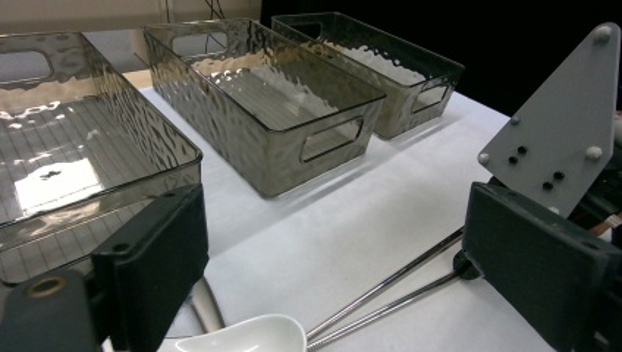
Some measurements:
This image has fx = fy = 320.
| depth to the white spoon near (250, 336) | 0.197m |
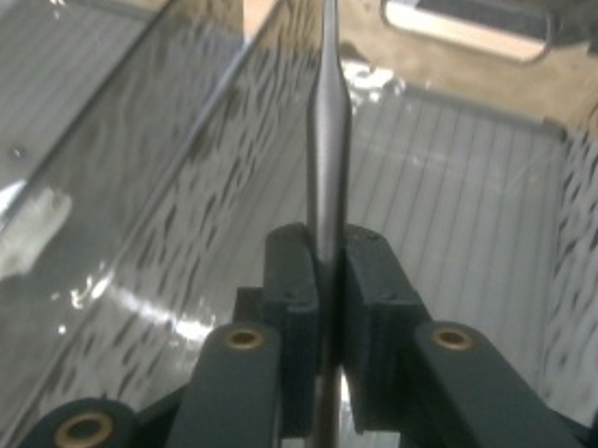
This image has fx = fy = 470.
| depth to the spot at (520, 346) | 0.206m |
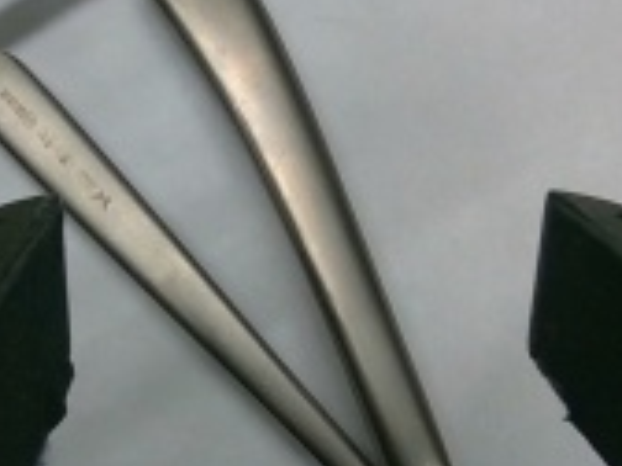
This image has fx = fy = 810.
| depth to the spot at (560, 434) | 0.149m |
